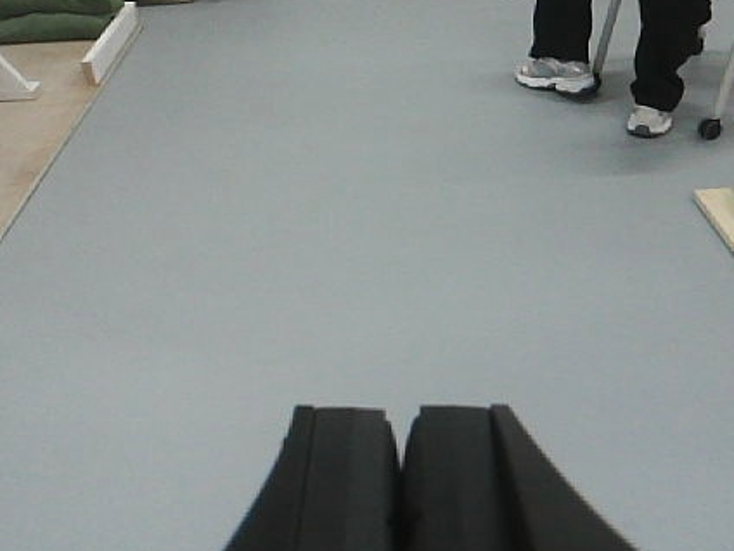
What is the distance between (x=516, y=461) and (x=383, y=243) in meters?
1.773

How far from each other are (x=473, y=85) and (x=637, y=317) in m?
1.248

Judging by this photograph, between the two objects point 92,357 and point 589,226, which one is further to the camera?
point 589,226

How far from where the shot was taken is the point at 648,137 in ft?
7.541

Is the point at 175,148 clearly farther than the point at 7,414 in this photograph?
Yes

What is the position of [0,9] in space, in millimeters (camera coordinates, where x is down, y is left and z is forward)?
(-939, 1287, 3056)

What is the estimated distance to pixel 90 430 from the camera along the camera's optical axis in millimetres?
1438

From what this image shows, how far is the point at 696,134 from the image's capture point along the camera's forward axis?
2297 mm

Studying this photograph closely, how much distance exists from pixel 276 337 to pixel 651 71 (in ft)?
4.185

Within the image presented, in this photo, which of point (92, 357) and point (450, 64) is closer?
point (92, 357)

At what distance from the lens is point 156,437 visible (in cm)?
141.6

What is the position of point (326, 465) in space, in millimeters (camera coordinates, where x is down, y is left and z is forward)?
(26, 6, 122)

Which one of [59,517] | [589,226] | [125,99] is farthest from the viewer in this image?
[125,99]

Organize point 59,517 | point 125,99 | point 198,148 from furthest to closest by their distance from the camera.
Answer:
1. point 125,99
2. point 198,148
3. point 59,517

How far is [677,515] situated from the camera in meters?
1.234

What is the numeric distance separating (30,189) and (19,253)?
11.48 inches

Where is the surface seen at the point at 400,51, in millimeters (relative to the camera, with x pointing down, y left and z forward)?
(-784, -117, 2957)

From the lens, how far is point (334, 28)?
3.184m

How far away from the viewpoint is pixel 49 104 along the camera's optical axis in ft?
8.537

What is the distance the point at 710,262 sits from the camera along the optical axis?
1.772 m

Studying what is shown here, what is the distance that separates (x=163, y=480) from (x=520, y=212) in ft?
3.402

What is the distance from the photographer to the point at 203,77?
2798 mm

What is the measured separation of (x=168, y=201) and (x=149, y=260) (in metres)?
0.267
